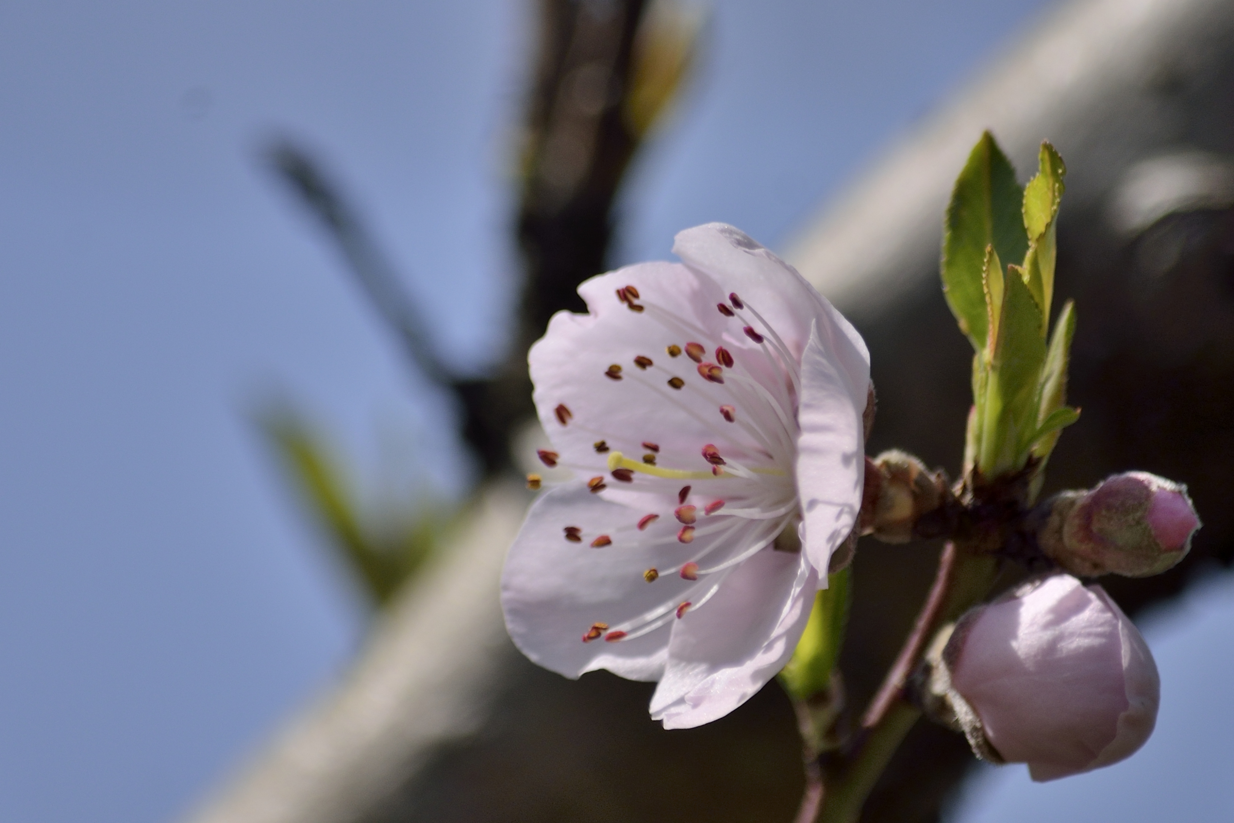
Could you estimate how far the unopened bud at column 1048, row 679 is from the camera, in cm?

8.6 centimetres.

Give me the depth of pixel column 1034, row 631. In cm, please.

8.7 centimetres.

camera to the flower petal at column 827, row 454 distance pls
In cm, please.

9.0 centimetres.

is the pink cherry blossom at column 687, row 475 more distant from the lens than pixel column 1098, row 365

No.

Q: distance between the flower petal at column 827, row 454 and the young green leaf cluster at column 1008, row 307, in cm?

1.4 centimetres.

If you measured straight from the green leaf at column 979, row 231 to the pink cherry blossom at column 687, row 475 with a ruler, what would you get, in cm?

2.7 centimetres.

Is pixel column 662, row 419 or is the young green leaf cluster the farther one from the camera?

Pixel column 662, row 419.

Next, the distance between pixel column 662, row 419 and the unopened bud at column 1048, row 679. In cm, please.

3.6 centimetres.

